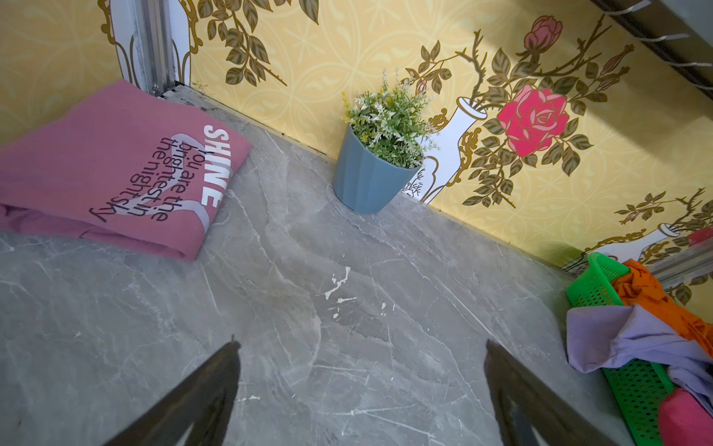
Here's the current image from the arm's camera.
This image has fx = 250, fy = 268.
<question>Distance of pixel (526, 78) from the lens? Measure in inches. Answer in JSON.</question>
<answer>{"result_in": 16.3}</answer>
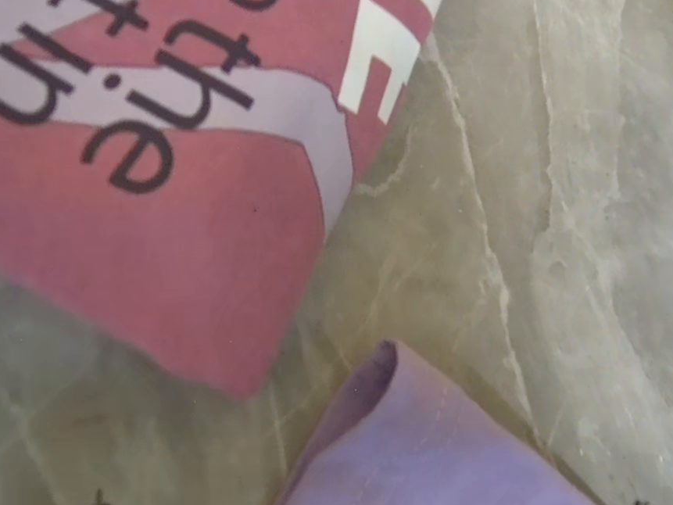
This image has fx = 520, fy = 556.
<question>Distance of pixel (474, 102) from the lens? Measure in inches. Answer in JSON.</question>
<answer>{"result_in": 6.5}</answer>
